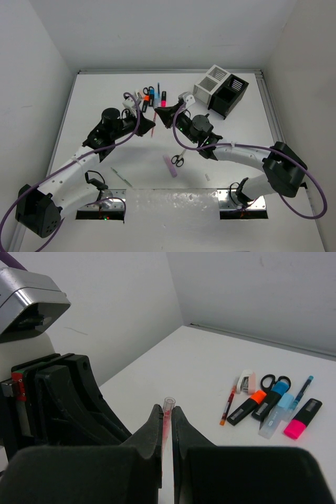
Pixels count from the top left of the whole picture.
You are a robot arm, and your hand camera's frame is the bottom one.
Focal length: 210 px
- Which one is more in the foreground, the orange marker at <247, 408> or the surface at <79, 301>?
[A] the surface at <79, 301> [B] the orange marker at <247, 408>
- B
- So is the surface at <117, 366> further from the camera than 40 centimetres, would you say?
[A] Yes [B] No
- A
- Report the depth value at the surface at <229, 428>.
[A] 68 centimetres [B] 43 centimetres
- B
